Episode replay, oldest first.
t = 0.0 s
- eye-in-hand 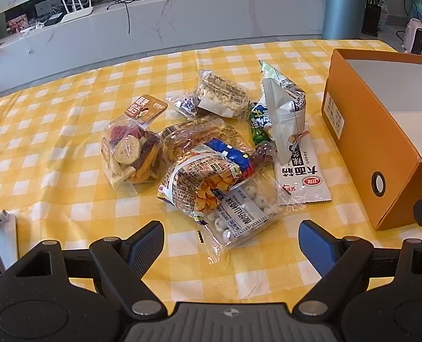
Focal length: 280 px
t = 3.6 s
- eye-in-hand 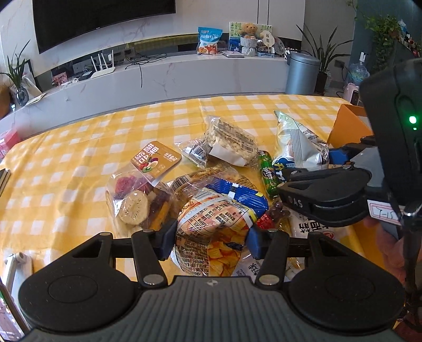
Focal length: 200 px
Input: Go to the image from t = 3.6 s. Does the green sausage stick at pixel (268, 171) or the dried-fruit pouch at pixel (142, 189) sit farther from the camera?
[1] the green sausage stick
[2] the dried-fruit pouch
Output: 1
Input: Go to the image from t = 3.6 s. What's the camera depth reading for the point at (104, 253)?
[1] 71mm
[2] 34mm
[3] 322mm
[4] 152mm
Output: 1
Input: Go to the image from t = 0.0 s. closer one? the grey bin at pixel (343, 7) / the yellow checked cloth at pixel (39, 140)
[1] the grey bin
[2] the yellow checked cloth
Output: 2
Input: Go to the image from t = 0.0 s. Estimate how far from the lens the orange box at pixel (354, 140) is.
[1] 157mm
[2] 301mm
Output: 2
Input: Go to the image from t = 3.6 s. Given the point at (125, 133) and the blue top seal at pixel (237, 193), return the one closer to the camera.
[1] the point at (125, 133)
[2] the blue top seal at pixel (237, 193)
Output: 2
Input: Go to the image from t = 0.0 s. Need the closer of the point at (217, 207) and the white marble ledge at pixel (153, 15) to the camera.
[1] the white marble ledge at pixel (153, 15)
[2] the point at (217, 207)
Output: 2
